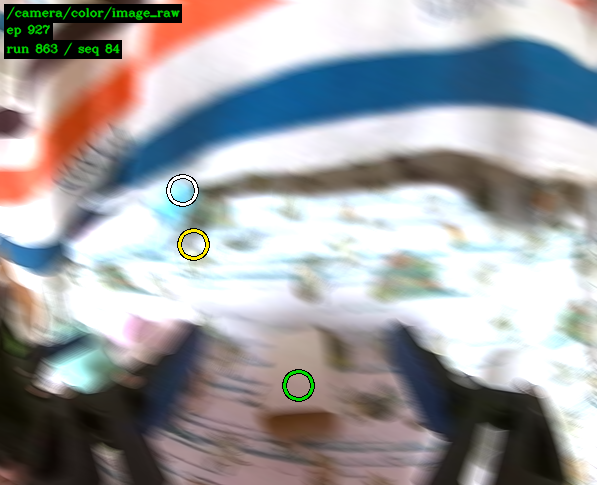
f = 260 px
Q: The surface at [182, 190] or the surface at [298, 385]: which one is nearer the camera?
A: the surface at [298, 385]
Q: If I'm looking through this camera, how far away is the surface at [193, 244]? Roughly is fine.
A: about 0.30 m
